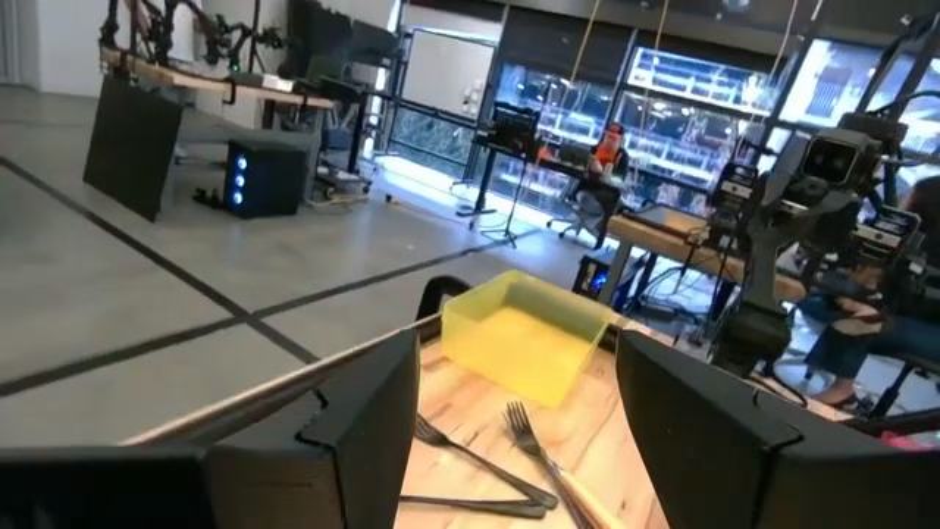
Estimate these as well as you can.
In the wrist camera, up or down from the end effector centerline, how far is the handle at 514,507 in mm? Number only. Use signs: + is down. 279
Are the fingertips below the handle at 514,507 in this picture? no
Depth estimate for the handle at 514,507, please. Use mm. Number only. 410
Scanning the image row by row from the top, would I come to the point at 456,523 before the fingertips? no
